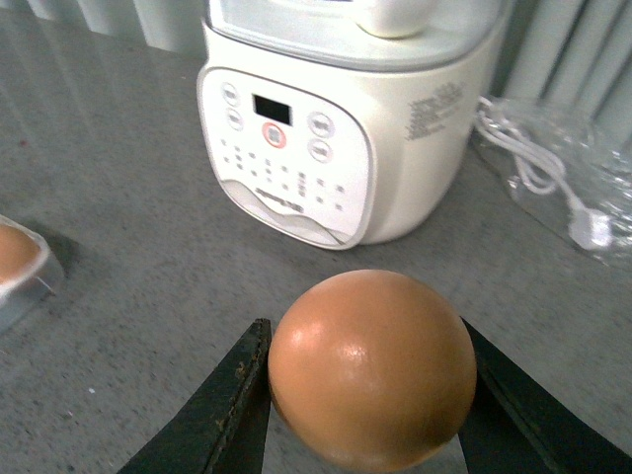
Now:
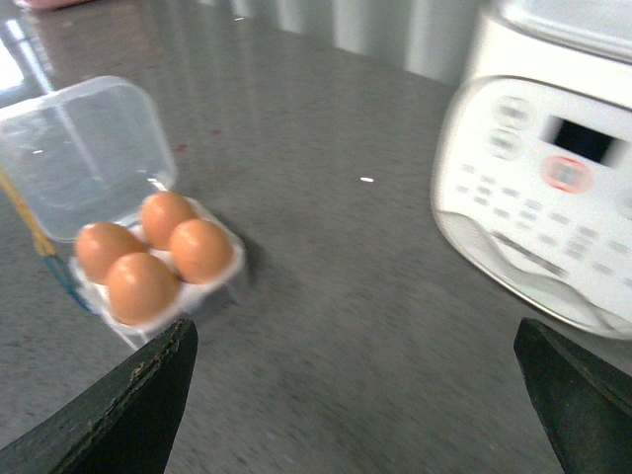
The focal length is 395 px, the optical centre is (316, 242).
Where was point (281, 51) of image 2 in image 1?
[90, 54]
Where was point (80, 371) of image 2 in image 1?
out of view
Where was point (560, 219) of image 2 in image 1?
[285, 169]
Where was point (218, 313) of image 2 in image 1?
[37, 307]
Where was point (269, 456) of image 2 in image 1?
[91, 406]
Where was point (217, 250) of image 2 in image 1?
[16, 248]
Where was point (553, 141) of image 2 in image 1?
[257, 112]
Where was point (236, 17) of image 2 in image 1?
[36, 19]
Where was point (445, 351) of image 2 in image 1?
[238, 290]
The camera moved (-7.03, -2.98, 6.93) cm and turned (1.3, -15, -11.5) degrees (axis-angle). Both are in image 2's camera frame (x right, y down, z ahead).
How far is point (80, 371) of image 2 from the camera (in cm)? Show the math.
Match in image 1: out of view, so can't triangulate
Depth by eye ≈ 25.9 cm
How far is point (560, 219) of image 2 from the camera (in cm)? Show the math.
Match in image 1: (285, 169)
Lens distortion: small
Corrected for the turn = (285, 169) rotated by (-1.3, 15, 11.5) degrees = (403, 183)
Parallax in x = 403 − 560 = -157 px
Pixels from centre = 403 − 316 = 87 px
Depth = (focal length × move right − pixels from centre × move ahead) ÷ parallax = (395 × (-7.03) − 87 × 6.93) ÷ (-157) = (-2776.85 − 602.91) ÷ (-157) = -3379.76 ÷ (-157) = 21.5 cm
